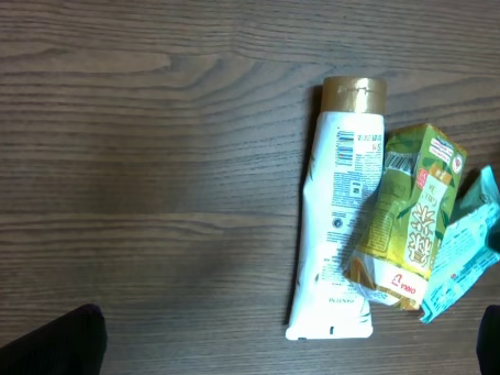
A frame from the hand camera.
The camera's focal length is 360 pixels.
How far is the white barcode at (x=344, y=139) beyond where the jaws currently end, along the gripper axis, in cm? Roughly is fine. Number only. 18
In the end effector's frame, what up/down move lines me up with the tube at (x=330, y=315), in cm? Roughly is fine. 14 down
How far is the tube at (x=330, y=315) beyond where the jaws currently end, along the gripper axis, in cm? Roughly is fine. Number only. 15
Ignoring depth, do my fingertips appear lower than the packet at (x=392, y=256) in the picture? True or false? true
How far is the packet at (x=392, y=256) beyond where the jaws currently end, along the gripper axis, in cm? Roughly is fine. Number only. 13
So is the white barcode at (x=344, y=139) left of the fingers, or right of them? right
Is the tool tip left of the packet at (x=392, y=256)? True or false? true
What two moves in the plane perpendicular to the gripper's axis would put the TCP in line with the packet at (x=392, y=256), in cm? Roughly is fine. 7 right / 7 down
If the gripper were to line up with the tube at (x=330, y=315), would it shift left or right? right
